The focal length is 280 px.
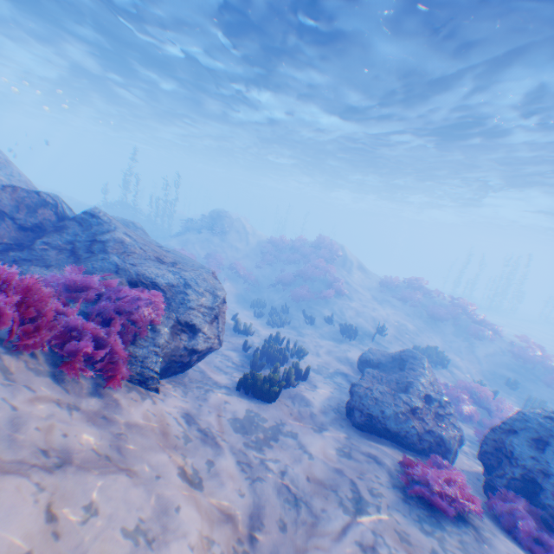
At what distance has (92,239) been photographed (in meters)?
7.54

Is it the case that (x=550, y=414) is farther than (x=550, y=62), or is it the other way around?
(x=550, y=62)

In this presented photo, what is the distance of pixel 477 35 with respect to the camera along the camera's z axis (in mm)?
9672

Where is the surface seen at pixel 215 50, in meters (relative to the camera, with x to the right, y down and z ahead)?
(-3.21, -11.90, 14.56)

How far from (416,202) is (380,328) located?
34533 millimetres

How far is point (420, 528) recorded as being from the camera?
4047 mm

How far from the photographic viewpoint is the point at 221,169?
5950 centimetres

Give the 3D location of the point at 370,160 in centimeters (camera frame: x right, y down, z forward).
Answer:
(914, -1144, 2722)

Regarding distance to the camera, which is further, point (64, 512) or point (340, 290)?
point (340, 290)

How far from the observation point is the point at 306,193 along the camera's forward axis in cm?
6506

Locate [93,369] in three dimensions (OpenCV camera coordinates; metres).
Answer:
(-2.83, 1.42, 4.28)

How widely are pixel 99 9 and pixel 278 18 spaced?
9.35 metres

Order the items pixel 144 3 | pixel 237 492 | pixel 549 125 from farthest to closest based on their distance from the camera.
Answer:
1. pixel 549 125
2. pixel 144 3
3. pixel 237 492

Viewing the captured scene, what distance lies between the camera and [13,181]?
11039mm

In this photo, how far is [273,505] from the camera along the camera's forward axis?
3.92m

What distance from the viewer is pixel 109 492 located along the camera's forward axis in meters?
2.73

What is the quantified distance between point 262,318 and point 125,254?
1055 cm

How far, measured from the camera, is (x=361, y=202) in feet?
188

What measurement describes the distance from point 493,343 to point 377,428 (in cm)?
1460

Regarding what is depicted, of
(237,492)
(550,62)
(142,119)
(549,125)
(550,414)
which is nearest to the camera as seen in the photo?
(237,492)

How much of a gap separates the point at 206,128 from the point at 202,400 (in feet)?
102

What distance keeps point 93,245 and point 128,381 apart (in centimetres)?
421

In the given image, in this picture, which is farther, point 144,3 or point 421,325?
point 421,325
